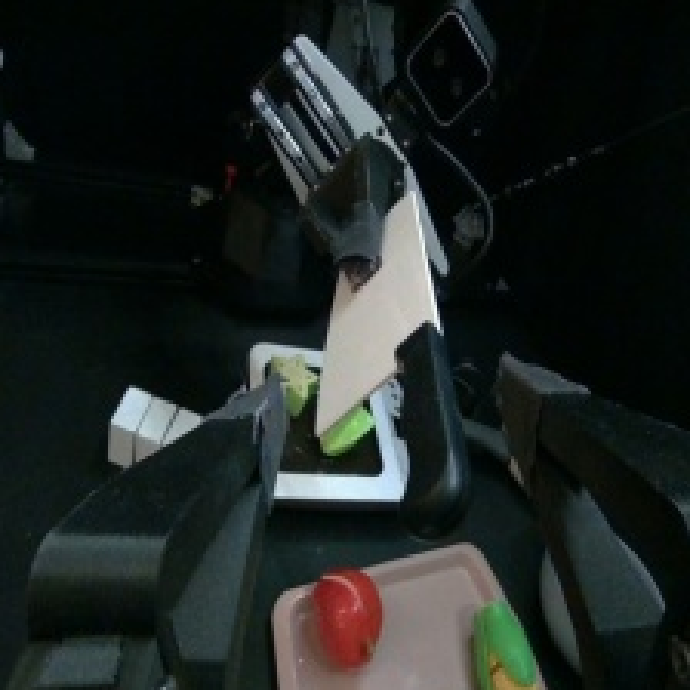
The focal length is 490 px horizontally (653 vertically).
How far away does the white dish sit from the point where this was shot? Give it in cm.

Its depth is about 42.3 centimeters.

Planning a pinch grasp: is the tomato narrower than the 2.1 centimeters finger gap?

no

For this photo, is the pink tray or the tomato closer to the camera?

Pretty sure it's the tomato.

